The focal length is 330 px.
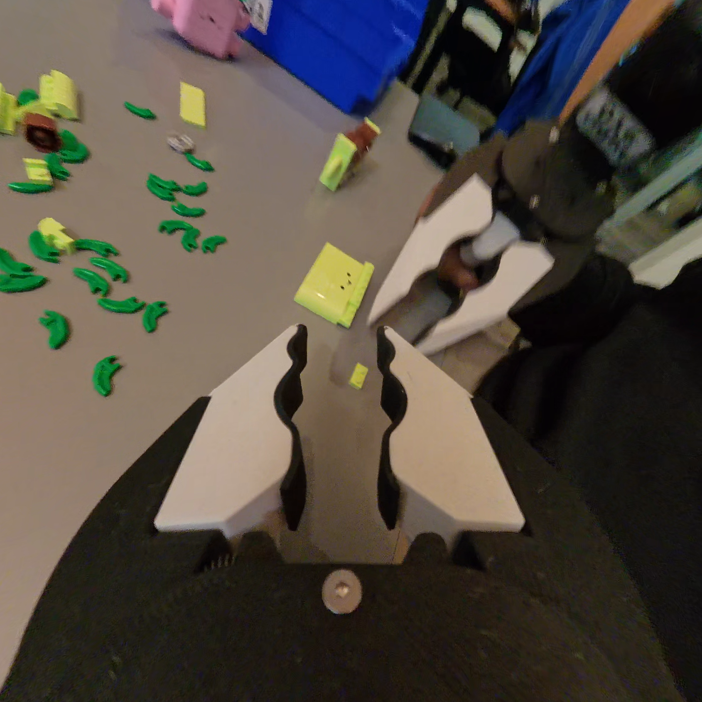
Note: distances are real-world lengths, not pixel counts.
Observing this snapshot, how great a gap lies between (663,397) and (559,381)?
6.3cm

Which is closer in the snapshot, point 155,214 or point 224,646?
point 224,646

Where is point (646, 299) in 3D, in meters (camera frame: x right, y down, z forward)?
(0.256, -0.043, 0.295)

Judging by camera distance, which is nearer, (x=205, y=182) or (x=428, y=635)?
(x=428, y=635)

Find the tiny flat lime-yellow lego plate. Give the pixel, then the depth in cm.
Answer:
[358,375], 20.9 cm

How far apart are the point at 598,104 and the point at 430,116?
0.386 meters

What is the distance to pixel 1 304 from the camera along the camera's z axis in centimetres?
14.3

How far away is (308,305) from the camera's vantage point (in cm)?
22.0

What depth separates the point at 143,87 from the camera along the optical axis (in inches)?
10.15

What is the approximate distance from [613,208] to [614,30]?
2674 mm

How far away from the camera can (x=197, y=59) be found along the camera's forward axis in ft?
1.022

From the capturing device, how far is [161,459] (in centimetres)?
7.4

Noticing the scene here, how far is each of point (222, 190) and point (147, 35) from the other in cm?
18.4

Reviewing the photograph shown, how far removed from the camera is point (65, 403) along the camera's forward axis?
0.447 feet

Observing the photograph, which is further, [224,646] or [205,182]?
[205,182]

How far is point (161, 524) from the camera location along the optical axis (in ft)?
0.200

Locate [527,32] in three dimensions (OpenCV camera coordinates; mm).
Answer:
(602, -1090, 1203)

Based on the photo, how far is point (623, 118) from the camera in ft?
0.551

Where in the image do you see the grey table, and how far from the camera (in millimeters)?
(229, 353), 181 millimeters
